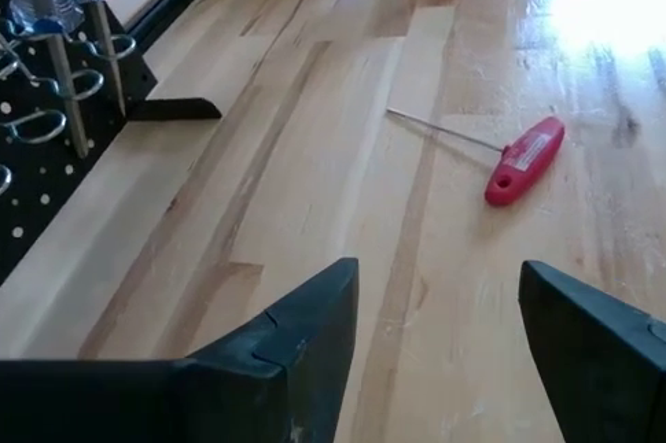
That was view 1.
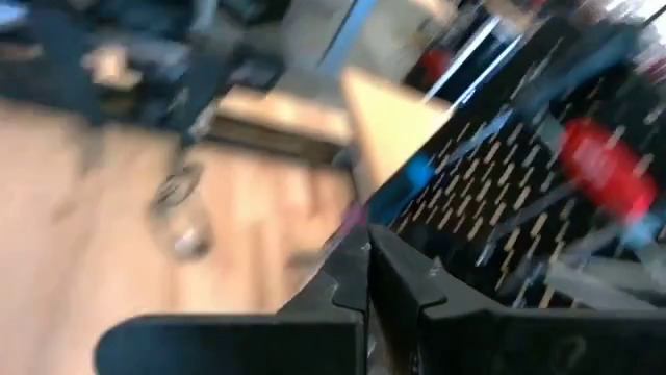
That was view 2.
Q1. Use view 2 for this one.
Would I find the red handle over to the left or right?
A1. right

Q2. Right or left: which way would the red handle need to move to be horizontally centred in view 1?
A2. left

